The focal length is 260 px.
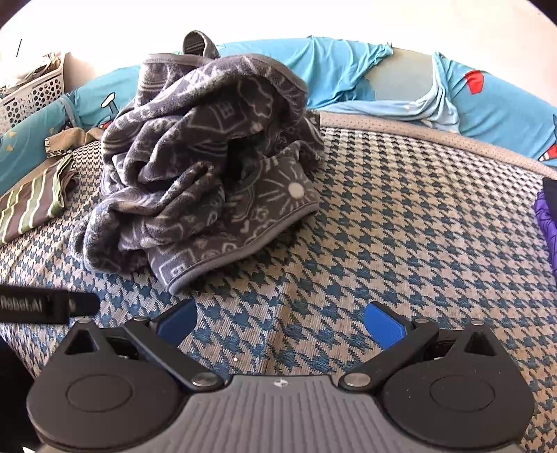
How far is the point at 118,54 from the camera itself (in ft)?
1.636

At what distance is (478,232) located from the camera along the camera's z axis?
24.2cm

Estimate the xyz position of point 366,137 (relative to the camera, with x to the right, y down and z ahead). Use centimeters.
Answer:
(14.5, -17.4, 39.5)

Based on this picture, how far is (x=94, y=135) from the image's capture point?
21.25 inches

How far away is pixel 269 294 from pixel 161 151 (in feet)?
0.470

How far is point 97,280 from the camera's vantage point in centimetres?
22.7

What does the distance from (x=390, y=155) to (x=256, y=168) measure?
22.3 cm

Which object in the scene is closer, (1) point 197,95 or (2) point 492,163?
(1) point 197,95

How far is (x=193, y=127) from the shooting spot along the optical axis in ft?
0.563

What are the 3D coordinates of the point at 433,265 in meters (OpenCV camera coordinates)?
(0.149, 0.023, 0.220)

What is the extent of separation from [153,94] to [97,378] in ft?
0.810

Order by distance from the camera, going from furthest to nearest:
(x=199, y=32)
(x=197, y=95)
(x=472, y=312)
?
(x=199, y=32) → (x=472, y=312) → (x=197, y=95)

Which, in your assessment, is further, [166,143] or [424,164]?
[424,164]

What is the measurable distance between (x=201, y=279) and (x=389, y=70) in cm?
47.4

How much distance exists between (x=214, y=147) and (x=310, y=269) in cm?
13.6

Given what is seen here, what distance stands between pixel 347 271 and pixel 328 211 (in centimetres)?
8.4

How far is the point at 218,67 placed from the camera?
138mm

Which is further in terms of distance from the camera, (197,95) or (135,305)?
(135,305)

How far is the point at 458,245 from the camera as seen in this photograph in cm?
23.3

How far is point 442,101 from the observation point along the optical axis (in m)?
0.363

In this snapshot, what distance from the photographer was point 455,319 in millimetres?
175

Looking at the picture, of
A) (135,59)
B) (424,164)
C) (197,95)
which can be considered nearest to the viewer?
(197,95)

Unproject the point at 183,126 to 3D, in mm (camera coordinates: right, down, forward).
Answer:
(-71, -84, 168)
